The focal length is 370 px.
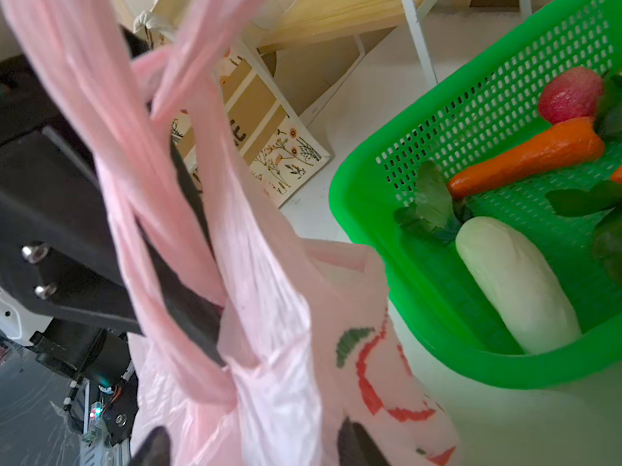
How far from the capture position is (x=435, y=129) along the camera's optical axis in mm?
410

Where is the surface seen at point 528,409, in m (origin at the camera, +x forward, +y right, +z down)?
(0.291, 0.150, 0.117)

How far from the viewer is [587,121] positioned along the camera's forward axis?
0.36 metres

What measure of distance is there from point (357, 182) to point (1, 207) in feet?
1.11

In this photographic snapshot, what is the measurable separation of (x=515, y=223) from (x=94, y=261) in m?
0.38

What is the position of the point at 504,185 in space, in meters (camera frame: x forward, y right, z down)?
(0.407, 0.188, -0.044)

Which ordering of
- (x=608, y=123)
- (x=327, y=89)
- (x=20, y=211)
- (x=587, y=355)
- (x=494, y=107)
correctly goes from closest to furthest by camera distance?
1. (x=20, y=211)
2. (x=587, y=355)
3. (x=608, y=123)
4. (x=494, y=107)
5. (x=327, y=89)

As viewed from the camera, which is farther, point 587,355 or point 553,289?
point 553,289

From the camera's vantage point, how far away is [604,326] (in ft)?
0.71

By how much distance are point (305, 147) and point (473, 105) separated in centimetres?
24.3

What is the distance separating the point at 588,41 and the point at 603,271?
0.22 meters

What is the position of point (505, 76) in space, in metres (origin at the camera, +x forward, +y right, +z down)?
(0.403, 0.187, -0.145)

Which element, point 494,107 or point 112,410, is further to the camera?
point 112,410

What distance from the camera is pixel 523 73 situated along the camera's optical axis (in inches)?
15.97

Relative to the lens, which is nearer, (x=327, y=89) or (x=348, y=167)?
(x=348, y=167)

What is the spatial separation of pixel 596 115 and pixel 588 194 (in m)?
0.10

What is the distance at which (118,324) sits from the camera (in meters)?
0.12

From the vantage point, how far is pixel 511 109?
419mm

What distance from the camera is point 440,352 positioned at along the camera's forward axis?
0.804ft

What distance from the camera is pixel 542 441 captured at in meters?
0.28

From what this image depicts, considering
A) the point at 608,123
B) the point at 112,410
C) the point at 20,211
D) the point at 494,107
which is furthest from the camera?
the point at 112,410

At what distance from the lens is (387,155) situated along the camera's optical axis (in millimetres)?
406

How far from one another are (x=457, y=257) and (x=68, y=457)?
0.54 meters
